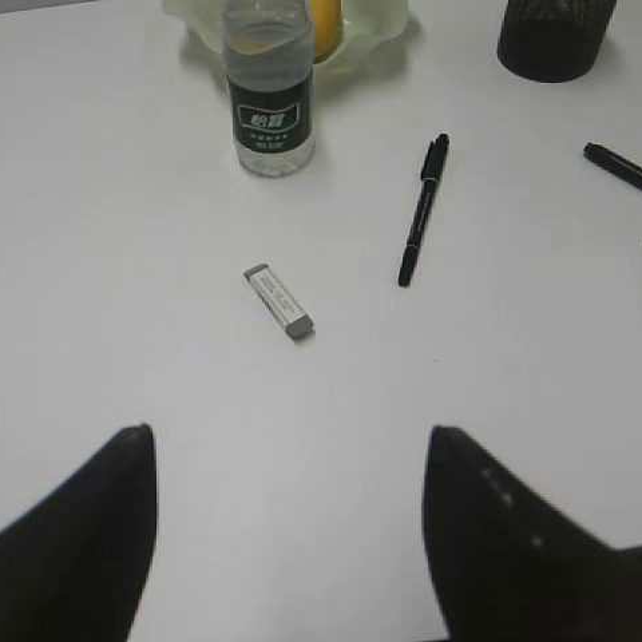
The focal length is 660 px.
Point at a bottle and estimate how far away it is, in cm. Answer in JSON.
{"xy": [268, 32], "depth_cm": 40.5}
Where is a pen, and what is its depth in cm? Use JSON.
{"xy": [435, 161], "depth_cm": 47.3}
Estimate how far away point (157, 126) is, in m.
0.529
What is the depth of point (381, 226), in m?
0.451
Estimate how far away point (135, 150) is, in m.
0.513
